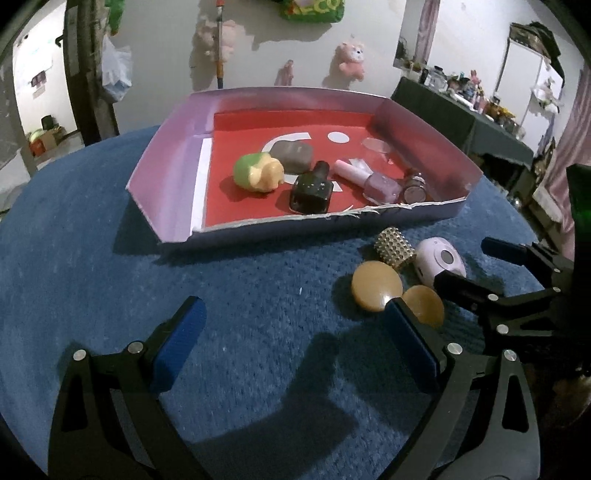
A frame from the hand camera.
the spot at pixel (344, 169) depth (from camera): 0.233 meters
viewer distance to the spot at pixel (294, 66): 1.020 meters
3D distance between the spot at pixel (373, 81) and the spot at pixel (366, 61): 0.158 meters
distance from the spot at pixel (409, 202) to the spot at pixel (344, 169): 0.079 meters
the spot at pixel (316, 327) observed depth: 0.136 meters
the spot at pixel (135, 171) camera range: 0.117 meters
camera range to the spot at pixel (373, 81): 1.161 meters
